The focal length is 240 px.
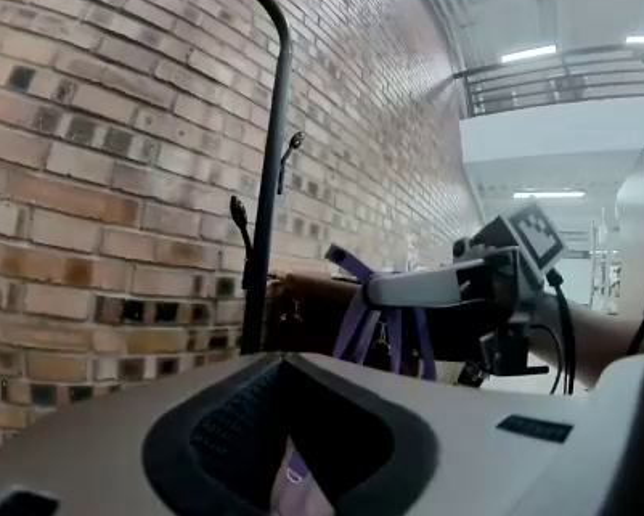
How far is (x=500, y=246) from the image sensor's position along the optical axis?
0.662 ft

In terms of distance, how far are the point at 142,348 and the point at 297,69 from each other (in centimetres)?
85.8

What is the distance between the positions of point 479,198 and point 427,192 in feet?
11.35

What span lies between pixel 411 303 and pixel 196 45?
2.129 ft

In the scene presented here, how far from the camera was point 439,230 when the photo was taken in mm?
1949

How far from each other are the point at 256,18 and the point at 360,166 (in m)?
0.64

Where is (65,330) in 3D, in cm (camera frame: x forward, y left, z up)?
(27.4, 42.9, -14.1)

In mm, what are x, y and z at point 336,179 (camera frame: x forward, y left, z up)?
(808, -54, 269)

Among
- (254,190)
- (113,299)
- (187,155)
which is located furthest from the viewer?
(254,190)

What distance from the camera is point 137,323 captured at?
37.6 centimetres

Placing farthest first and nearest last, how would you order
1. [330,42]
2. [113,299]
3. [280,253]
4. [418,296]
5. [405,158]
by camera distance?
1. [405,158]
2. [330,42]
3. [280,253]
4. [113,299]
5. [418,296]

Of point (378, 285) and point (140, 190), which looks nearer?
point (378, 285)

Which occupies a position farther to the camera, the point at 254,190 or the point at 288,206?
the point at 288,206

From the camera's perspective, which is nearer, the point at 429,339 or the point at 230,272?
the point at 429,339

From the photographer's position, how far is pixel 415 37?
1.62 m

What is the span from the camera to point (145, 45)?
0.982 feet

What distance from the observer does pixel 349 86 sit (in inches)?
33.29

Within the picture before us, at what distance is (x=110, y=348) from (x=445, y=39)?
535.4cm

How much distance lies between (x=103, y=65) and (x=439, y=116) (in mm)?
2516

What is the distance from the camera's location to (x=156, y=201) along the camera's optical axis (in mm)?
384

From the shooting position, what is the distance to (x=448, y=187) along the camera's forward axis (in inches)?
86.91

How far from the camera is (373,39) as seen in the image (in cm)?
101.6

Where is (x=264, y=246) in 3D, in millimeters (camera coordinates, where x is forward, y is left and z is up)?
(308, 75, 14)
